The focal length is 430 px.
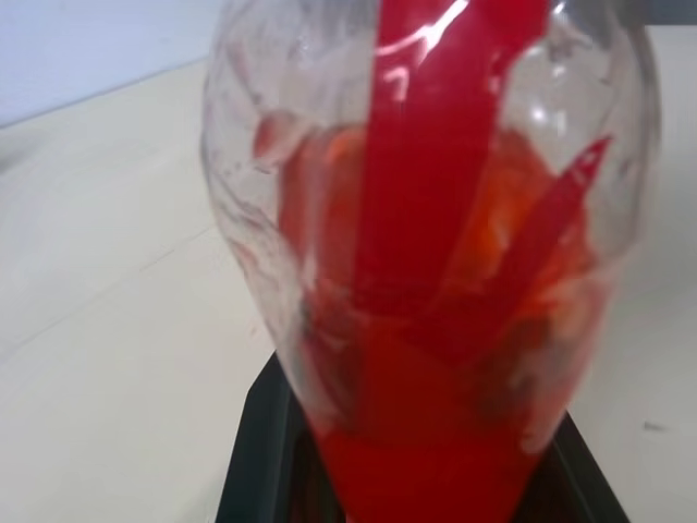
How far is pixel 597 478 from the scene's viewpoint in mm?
62

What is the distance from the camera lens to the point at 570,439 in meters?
0.067

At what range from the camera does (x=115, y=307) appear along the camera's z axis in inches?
8.42

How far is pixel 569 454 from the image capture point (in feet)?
0.213

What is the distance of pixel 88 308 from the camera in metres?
0.216

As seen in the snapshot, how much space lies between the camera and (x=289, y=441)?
0.061 metres

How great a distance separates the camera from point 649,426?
143mm

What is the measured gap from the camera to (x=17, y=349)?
7.87 inches
